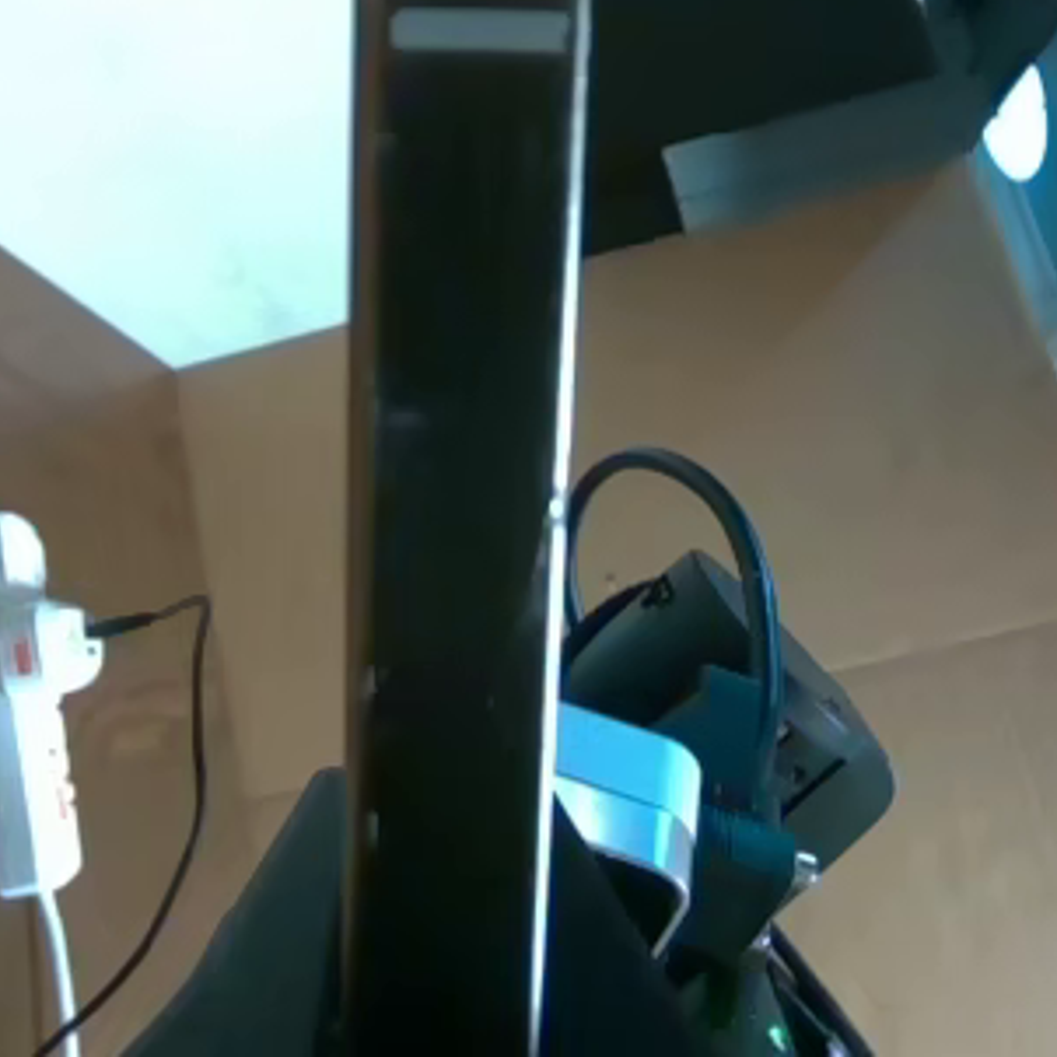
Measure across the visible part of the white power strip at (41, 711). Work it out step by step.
Real size ~ 20.5 cm
Opposite edges: (15, 515), (64, 883)
Size in pixels = sqrt((64 - 15)**2 + (883 - 515)**2) = 371 px
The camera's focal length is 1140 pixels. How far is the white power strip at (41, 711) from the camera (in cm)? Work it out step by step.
Depth = focal length * real size / size in pixels = 1140 * 20.5 / 371 = 63.0 cm
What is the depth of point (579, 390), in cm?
101.5
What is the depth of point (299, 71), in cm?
67.9
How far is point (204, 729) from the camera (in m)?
0.967
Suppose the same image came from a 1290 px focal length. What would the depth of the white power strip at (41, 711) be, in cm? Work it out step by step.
Depth = focal length * real size / size in pixels = 1290 * 20.5 / 371 = 71.3 cm
